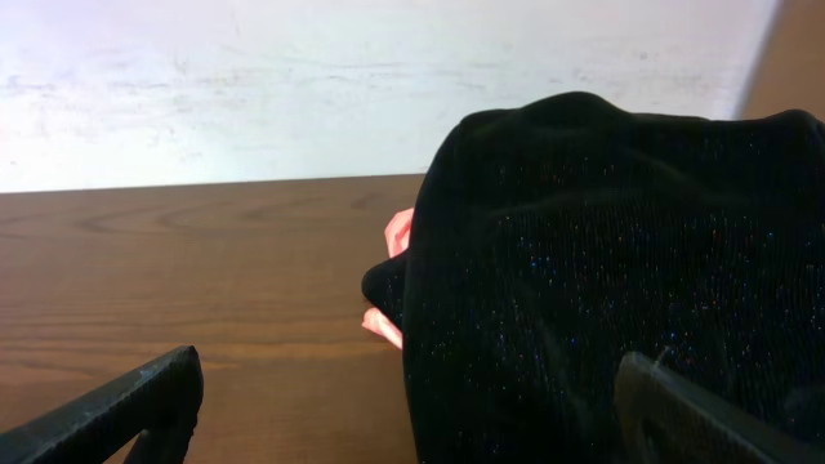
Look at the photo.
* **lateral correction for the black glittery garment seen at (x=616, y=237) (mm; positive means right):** 120
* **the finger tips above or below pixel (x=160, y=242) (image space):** below
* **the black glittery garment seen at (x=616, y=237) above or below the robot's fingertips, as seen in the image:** above
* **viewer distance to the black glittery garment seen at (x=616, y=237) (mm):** 242
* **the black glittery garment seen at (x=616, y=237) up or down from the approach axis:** down
